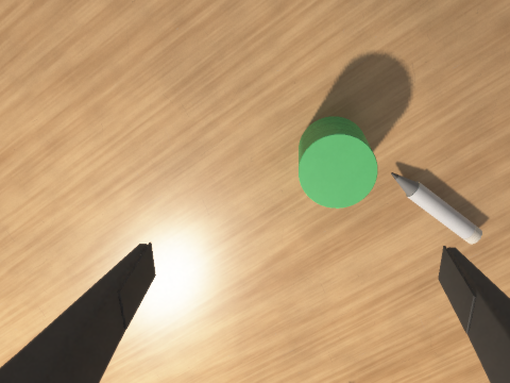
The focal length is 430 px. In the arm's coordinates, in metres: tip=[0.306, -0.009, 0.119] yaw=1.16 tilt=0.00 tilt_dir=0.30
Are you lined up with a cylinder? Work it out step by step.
Cylinder: pixel (336, 163)
Where the gripper would land: (297, 138)
Offset right in the image ≈ 0.025 m
Offset up in the image ≈ -0.001 m
Image right, in the arm's axes = (cos(yaw), sin(yaw)) = (cos(1.16), sin(1.16)) = (0.399, 0.917)
Image up, in the arm's axes = (-sin(yaw), cos(yaw)) = (-0.917, 0.399)
Move = offset right × image right + offset up × image up = 0.025 × (0.399, 0.917) + (-0.001) × (-0.917, 0.399) = (0.011, 0.023) m
New position = tip + move = (0.306, -0.009) + (0.011, 0.023) = (0.317, 0.014) m
Distance to move = √(0.011² + 0.023²) = 0.025 m
Lined up (within 0.02 m)? 0.025 ≥ 0.02, so no
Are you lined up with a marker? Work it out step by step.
Marker: pixel (439, 209)
Where the gripper would land: (297, 138)
Offset right in the image ≈ 0.105 m
Offset up in the image ≈ -0.049 m
Image right, in the arm's axes = (cos(yaw), sin(yaw)) = (cos(1.16), sin(1.16)) = (0.399, 0.917)
Image up, in the arm's axes = (-sin(yaw), cos(yaw)) = (-0.917, 0.399)
Move = offset right × image right + offset up × image up = 0.105 × (0.399, 0.917) + (-0.049) × (-0.917, 0.399) = (0.087, 0.077) m
New position = tip + move = (0.306, -0.009) + (0.087, 0.077) = (0.393, 0.068) m
Distance to move = √(0.087² + 0.077²) = 0.116 m
Lined up (within 0.02 m)? 0.116 ≥ 0.02, so no
